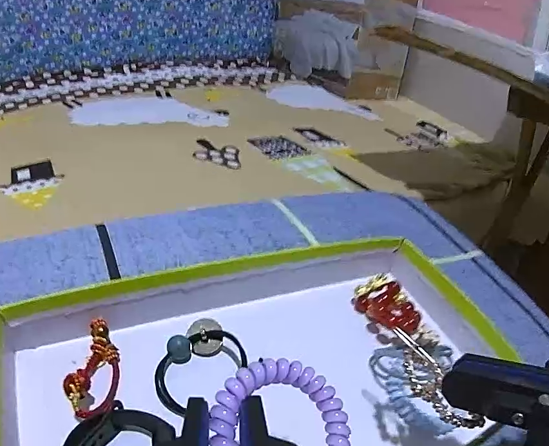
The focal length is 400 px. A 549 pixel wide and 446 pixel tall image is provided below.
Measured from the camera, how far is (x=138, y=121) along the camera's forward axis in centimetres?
76.3

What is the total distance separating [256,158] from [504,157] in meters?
0.720

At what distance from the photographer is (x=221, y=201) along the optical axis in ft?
1.653

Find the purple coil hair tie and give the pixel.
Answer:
(279, 411)

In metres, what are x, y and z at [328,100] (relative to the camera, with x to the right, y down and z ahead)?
(0.164, -0.368, 1.139)

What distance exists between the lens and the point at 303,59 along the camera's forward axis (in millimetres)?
1306

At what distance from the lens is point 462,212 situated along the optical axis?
687mm

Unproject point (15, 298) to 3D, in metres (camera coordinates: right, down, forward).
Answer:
(-0.167, 0.042, 0.214)

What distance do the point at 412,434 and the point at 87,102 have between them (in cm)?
95.4

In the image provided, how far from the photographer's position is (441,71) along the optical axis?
124.7 cm

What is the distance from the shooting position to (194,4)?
118.9 centimetres

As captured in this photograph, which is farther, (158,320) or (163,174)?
(163,174)

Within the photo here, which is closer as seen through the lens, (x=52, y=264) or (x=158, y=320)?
(x=158, y=320)

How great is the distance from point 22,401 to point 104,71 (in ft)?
3.872

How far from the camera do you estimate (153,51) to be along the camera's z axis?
119.8cm

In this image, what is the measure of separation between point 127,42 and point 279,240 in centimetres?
111.9

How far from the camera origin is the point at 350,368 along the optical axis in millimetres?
216

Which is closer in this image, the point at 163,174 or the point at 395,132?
the point at 163,174
